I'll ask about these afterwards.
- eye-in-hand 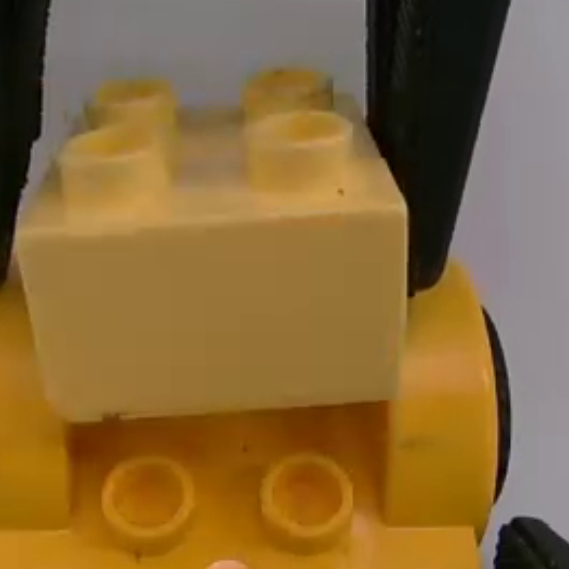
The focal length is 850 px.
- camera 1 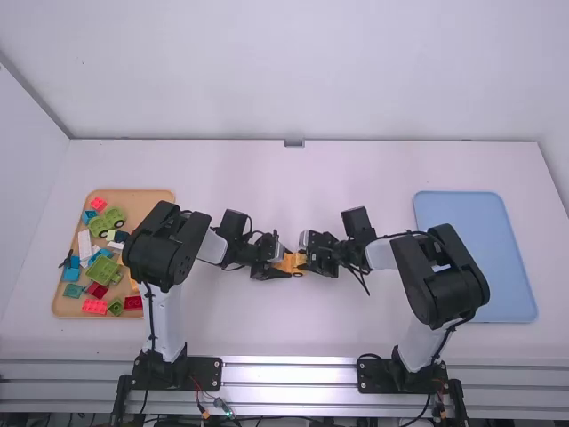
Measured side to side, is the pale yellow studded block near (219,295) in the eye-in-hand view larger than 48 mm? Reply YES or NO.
NO
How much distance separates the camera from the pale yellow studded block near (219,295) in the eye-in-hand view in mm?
~75 mm
